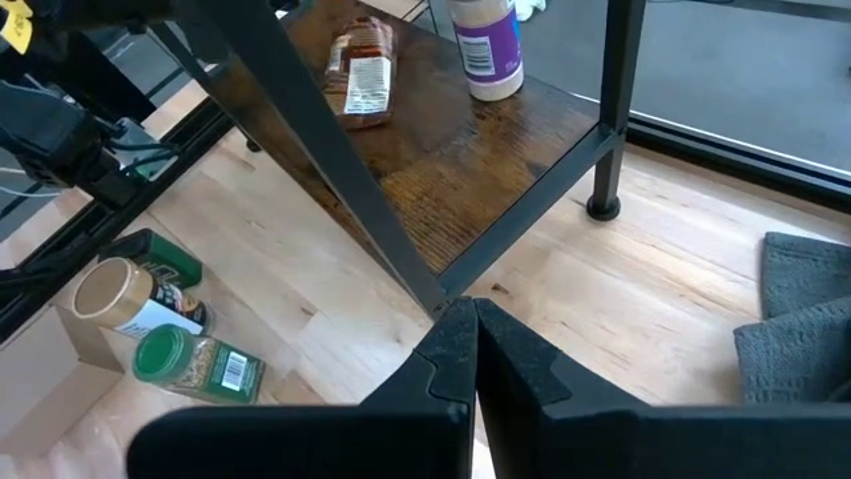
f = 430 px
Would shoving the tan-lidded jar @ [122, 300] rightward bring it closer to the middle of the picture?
yes
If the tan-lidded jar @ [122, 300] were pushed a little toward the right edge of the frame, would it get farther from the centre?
no
